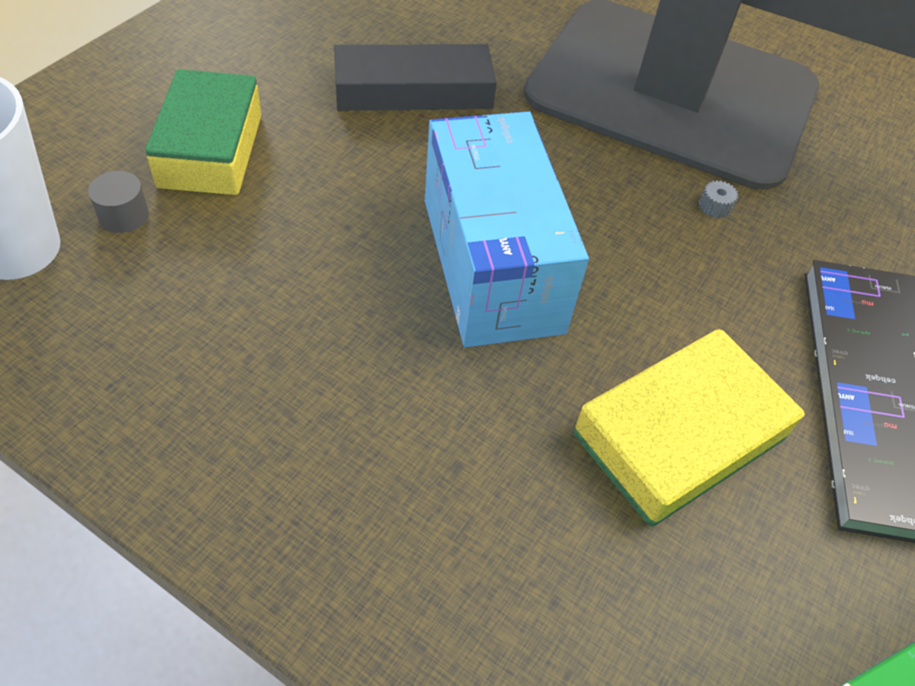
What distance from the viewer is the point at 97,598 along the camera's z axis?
1.141m

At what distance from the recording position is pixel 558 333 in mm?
545

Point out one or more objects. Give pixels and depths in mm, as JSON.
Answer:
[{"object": "box", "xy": [502, 229], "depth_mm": 496}, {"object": "gear", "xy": [718, 199], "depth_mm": 613}]

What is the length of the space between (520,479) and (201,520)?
0.583 ft

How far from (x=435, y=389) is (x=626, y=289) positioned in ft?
0.511

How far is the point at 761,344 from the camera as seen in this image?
1.822ft

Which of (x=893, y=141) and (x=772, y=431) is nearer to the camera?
(x=772, y=431)

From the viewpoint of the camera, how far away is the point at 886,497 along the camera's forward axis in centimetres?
47.8

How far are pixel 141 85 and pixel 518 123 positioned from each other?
31.4 cm

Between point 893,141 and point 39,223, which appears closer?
point 39,223

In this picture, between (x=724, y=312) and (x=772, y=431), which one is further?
(x=724, y=312)

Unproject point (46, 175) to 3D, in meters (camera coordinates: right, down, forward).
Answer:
(-0.292, -0.119, 0.598)

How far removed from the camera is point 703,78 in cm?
65.4

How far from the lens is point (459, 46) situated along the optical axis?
2.231 ft

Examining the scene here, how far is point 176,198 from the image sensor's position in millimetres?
594

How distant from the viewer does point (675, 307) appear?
1.867ft

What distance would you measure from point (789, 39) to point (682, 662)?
585mm

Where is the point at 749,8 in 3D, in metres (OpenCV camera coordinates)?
(0.274, -0.314, 0.792)
